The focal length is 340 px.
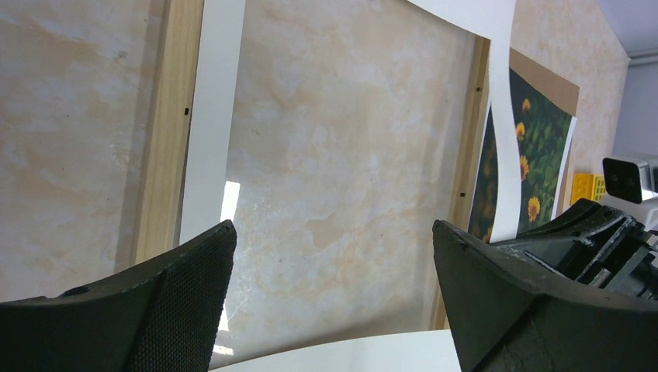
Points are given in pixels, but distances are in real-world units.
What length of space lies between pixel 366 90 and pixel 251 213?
145 millimetres

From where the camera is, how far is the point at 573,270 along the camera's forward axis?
0.991 feet

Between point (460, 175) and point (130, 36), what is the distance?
13.42 inches

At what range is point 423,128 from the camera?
0.344 m

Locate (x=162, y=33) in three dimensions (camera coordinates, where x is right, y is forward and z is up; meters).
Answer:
(-0.100, 0.192, 0.088)

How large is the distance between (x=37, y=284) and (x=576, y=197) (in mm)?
762

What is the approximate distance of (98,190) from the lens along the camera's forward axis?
0.182 meters

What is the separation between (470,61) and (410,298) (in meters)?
0.275

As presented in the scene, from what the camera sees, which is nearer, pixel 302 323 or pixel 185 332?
pixel 185 332

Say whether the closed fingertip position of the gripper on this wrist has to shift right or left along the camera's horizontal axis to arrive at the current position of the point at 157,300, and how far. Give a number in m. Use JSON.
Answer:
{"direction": "left", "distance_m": 0.043}

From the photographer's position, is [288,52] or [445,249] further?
[288,52]

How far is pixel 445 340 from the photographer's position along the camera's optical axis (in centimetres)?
38.0

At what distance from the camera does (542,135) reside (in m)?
0.519

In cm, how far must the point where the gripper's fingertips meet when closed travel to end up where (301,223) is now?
12.1

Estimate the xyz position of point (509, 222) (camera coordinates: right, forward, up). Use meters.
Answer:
(0.252, 0.481, -0.053)

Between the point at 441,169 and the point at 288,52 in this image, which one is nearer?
the point at 288,52

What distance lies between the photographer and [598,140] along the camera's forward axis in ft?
2.274

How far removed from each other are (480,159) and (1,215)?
16.89 inches

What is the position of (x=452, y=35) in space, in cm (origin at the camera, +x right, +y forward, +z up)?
(12.6, 35.5, 16.1)

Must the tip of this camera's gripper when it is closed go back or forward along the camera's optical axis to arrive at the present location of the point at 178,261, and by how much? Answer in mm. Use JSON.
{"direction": "back", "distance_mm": 55}

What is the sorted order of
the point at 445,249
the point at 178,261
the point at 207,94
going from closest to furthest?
1. the point at 178,261
2. the point at 445,249
3. the point at 207,94

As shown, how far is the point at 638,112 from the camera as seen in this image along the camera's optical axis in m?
0.783

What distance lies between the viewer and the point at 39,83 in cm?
16.3

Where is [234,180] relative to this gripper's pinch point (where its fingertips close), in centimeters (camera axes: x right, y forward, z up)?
(-6.8, 8.0, 2.3)

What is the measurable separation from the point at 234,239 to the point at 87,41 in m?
0.132

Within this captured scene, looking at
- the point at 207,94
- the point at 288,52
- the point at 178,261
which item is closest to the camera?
the point at 178,261

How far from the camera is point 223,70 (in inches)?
8.48
